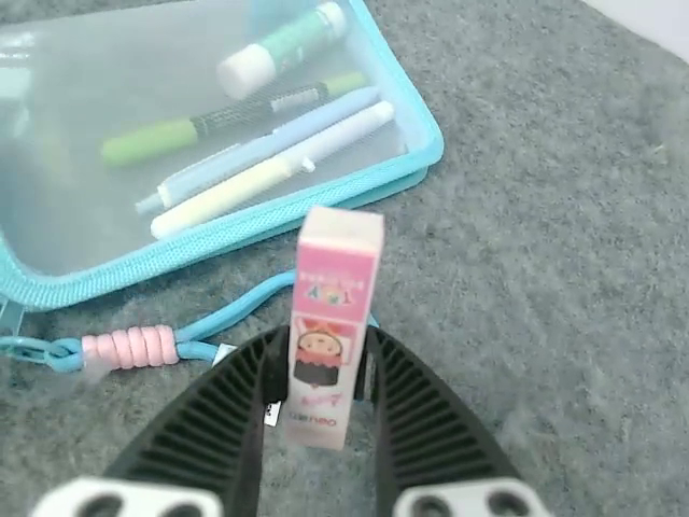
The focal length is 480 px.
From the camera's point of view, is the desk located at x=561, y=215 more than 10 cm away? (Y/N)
Y
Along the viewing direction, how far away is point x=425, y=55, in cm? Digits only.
30.7
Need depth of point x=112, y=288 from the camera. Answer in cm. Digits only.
18.5
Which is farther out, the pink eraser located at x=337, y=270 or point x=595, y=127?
point x=595, y=127
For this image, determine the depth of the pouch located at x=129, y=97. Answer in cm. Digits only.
23.1
